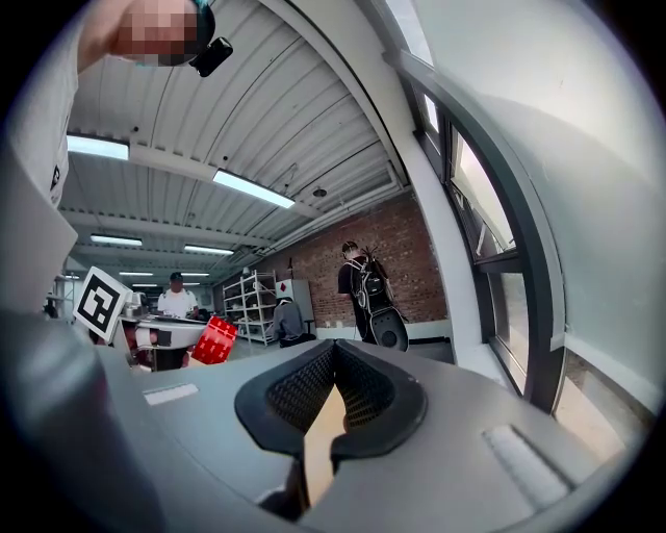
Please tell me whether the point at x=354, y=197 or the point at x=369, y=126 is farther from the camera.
The point at x=354, y=197.
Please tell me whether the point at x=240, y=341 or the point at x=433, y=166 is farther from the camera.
The point at x=240, y=341.
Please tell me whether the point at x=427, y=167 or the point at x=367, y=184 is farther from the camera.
The point at x=367, y=184.
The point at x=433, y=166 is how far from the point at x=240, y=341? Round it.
The distance is about 5.8 m.
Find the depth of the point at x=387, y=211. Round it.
Close to 2.7 m.
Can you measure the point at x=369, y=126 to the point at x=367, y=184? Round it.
1.3 m
